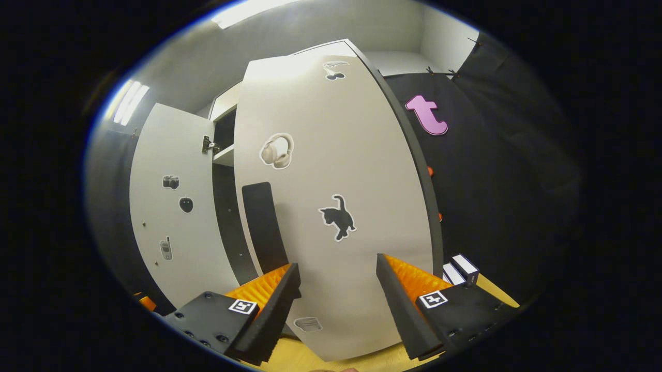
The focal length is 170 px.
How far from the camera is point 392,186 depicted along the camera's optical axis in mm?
229

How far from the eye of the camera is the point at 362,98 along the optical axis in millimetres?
252

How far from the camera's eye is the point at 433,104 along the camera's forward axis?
0.678 m

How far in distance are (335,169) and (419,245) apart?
7.19 inches

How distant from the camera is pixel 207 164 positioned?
14.82 inches

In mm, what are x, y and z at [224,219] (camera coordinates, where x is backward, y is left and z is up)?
(-413, 320, -100)

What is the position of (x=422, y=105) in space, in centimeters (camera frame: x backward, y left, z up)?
(-69.3, -49.8, 52.2)

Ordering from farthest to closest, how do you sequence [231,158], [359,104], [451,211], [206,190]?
1. [451,211]
2. [231,158]
3. [206,190]
4. [359,104]

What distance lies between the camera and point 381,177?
23.2 cm

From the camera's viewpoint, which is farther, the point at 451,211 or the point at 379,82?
the point at 451,211

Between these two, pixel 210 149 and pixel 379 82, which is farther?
pixel 210 149

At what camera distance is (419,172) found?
22.5cm

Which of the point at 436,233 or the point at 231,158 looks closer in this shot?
the point at 436,233

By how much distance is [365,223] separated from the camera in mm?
228

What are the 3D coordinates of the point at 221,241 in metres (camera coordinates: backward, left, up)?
(-0.373, 0.312, -0.165)

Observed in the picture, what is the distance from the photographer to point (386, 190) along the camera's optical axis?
9.04 inches

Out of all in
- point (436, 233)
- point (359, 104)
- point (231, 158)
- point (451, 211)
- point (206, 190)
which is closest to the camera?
point (436, 233)

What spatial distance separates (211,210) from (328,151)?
37.3cm

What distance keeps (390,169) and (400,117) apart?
0.109 meters

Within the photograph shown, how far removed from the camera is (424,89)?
27.58 inches

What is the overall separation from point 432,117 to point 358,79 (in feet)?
2.166

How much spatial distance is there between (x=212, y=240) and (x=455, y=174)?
98.8 cm

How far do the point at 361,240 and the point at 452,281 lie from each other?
38.0 cm
